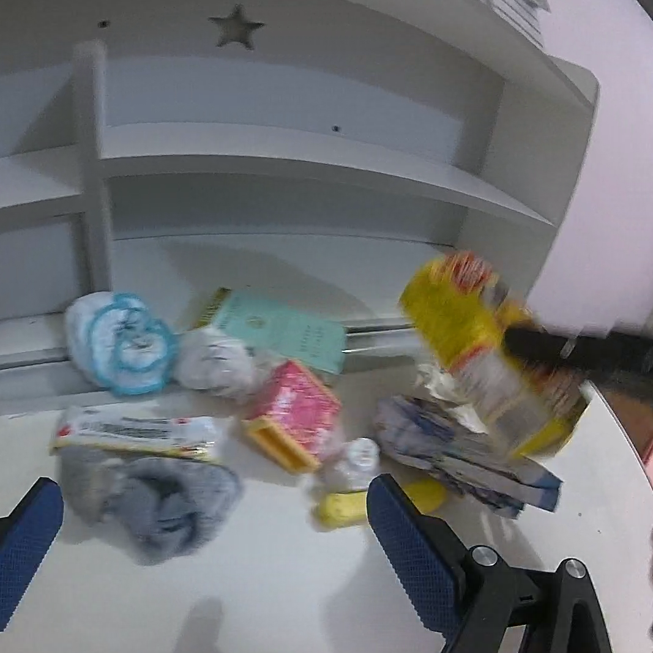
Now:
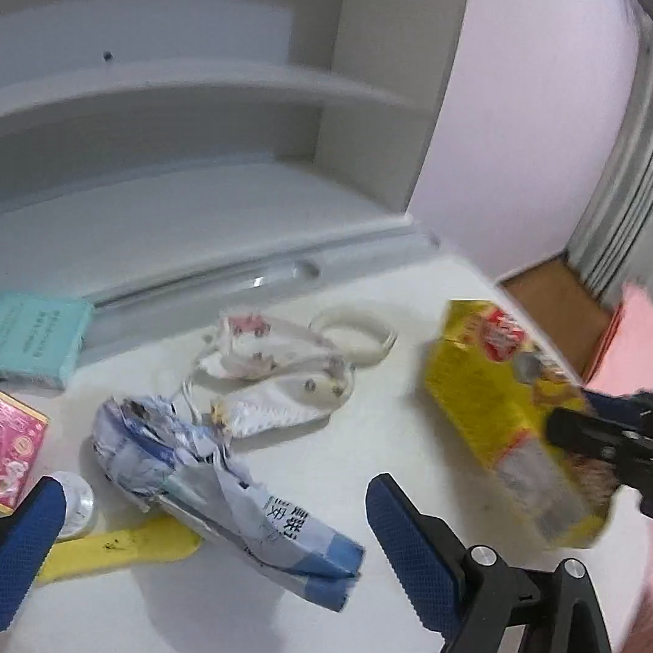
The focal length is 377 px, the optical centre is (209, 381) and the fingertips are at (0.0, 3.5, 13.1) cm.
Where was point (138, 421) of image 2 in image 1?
[419, 411]
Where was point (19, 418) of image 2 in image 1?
[324, 397]
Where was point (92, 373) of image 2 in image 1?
[351, 378]
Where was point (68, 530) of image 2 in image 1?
[360, 484]
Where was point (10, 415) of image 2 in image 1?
[319, 392]
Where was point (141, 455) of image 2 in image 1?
[423, 433]
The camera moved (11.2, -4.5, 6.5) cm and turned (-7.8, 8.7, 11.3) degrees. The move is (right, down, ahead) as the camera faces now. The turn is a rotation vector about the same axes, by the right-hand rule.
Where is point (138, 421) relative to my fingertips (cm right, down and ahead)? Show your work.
Same point in image 1: (419, 411)
Lens distortion: too large to triangulate
Estimated depth ≈ 14.1 cm
Right of the camera = (x − centre x) × depth ÷ focal length = (138 − 209) × 14.1 ÷ 377 = -2.7 cm
Down from the camera = (y − centre y) × depth ÷ focal length = (421 − 381) × 14.1 ÷ 377 = 1.5 cm
Offset = (right, down, depth) − fingertips = (-2.7, 1.5, 14.1) − (0.0, 3.5, 13.1) = (-2.7, -2.0, 1.0) cm
Between the fingers? no
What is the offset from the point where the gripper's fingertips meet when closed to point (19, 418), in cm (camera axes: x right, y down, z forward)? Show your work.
Same point in image 1: (324, 397)
Lens distortion: too large to triangulate
Estimated depth ≈ 14.5 cm
Right of the camera ≈ -8.1 cm
Down from the camera ≈ 1.6 cm
Offset = (right, down, depth) − fingertips = (-8.1, 1.6, 14.5) − (0.0, 3.5, 13.1) = (-8.1, -1.9, 1.4) cm
Between the fingers? no
